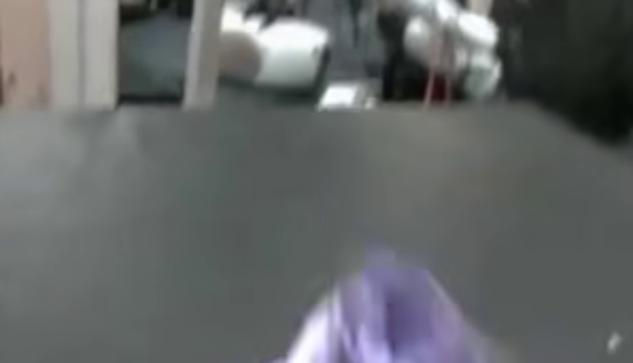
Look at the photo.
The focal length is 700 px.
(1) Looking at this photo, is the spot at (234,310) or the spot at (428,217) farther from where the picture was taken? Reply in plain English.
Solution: The spot at (428,217) is more distant.
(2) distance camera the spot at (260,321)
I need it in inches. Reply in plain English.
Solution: About 15.6 inches from the camera.
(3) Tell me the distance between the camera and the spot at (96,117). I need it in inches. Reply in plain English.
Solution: 23.1 inches or so.
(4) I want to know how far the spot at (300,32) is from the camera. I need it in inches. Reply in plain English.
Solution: Estimated at 118.1 inches.
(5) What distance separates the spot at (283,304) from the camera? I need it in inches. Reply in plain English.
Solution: Roughly 16.2 inches from the viewpoint.
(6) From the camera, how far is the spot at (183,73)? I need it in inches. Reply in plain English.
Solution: 117.6 inches or so.
